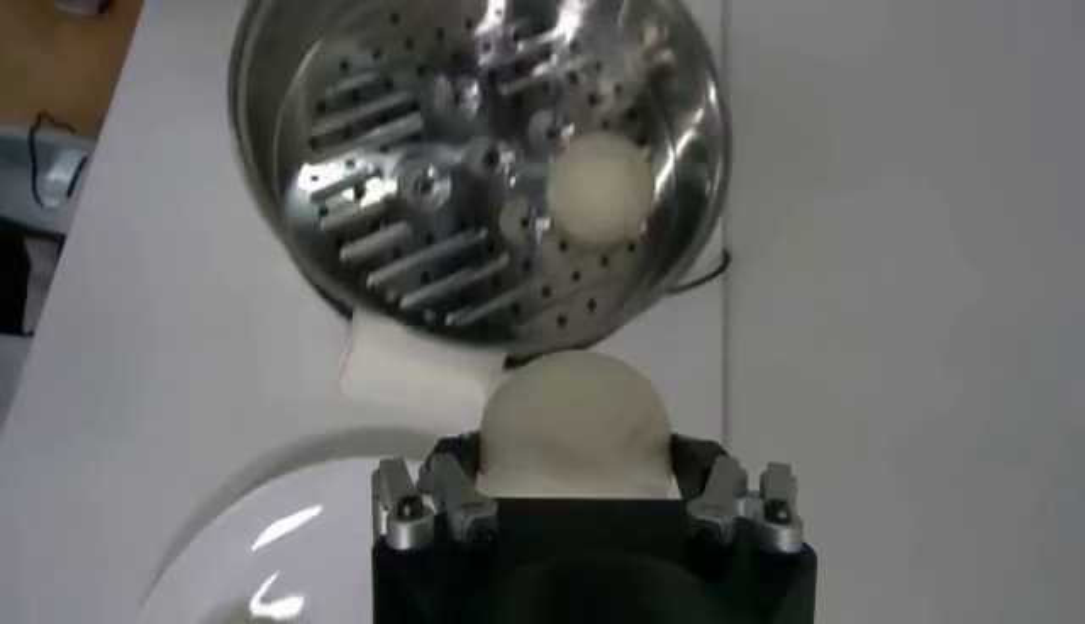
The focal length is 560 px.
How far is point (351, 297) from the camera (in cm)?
29.3
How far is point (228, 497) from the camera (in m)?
0.439
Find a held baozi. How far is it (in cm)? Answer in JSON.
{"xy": [572, 421], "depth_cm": 22.8}
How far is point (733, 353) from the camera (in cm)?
56.4
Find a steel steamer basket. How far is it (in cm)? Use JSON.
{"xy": [473, 163], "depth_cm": 39.4}
